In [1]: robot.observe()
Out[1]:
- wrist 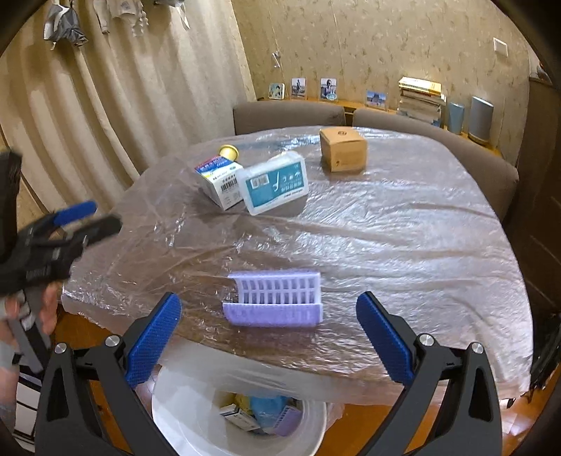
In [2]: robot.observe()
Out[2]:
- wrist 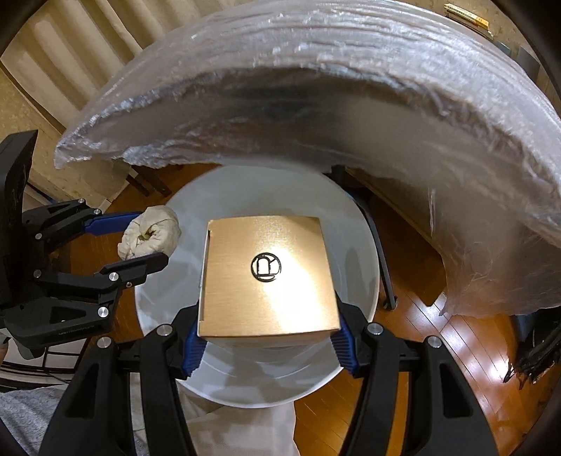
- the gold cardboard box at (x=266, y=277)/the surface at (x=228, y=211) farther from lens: the surface at (x=228, y=211)
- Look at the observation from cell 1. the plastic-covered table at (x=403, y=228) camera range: 20.4 cm
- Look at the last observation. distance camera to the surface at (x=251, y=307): 8.0 cm
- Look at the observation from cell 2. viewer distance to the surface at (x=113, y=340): 6.1 cm
